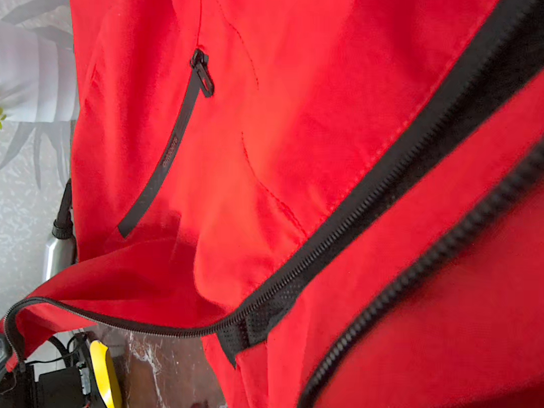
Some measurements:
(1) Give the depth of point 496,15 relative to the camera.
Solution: About 8.4 cm
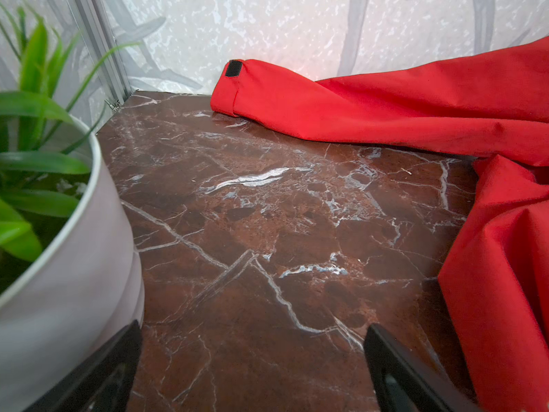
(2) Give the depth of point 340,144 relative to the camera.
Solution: About 31.4 cm
